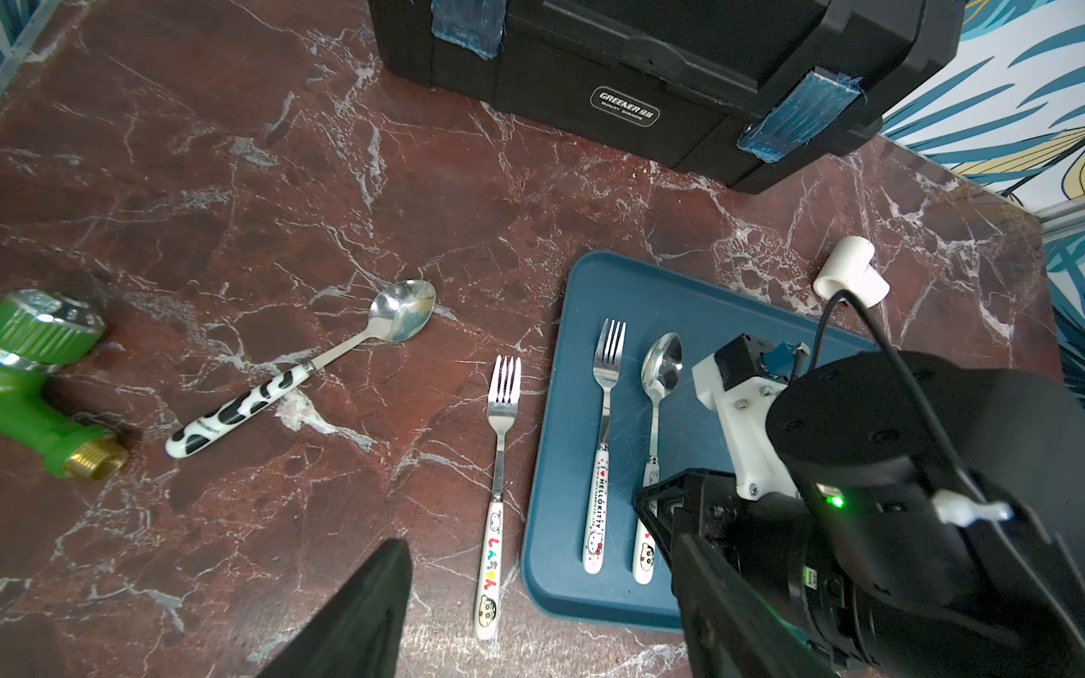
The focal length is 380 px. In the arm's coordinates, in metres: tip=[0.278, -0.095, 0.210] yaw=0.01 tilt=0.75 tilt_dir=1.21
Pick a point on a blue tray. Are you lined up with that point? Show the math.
Blue tray: at (586, 281)
Spot straight below the gripper: (455, 472)
Offset right in the image ≈ 0.104 m
Offset up in the image ≈ 0.145 m
Image right, in the arm's axes = (cos(yaw), sin(yaw)) = (cos(0.01), sin(0.01)) = (1.000, 0.010)
Image up, in the arm's axes = (-sin(yaw), cos(yaw)) = (-0.010, 1.000)
Move = offset right * image right + offset up * image up = 0.104 * (1.000, 0.010) + 0.145 * (-0.010, 1.000) = (0.103, 0.146) m
New position = tip + move = (0.278, -0.095) + (0.103, 0.146) = (0.381, 0.051) m
Length of the move = sqrt(0.103^2 + 0.146^2) = 0.179 m
Lined up (within 0.02 m)? 0.179 >= 0.02, so no
